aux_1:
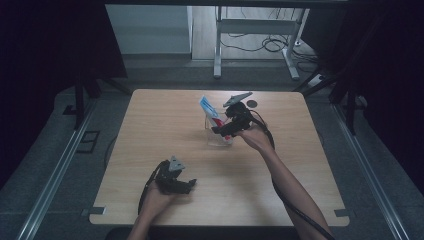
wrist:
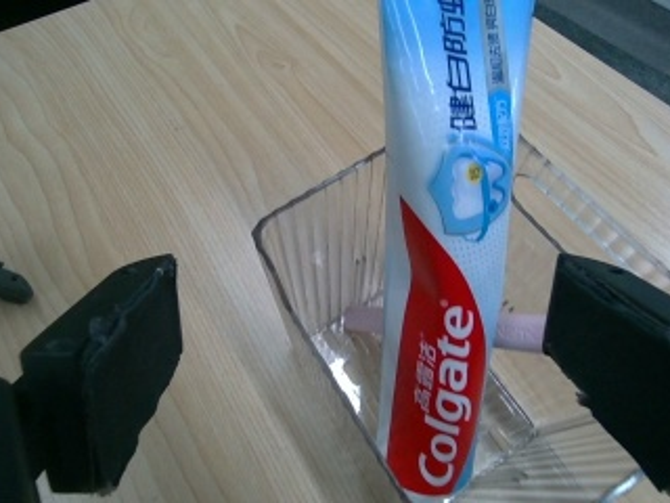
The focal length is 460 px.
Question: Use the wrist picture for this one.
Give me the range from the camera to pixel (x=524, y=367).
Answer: 0.219 m

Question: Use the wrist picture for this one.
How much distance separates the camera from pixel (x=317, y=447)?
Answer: 0.207 m

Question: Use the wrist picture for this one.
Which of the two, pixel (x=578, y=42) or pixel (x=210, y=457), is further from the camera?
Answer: Pixel (x=578, y=42)

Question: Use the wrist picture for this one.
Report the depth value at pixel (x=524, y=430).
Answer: 0.212 m

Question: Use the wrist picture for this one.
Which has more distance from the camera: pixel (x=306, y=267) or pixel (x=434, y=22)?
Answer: Pixel (x=306, y=267)

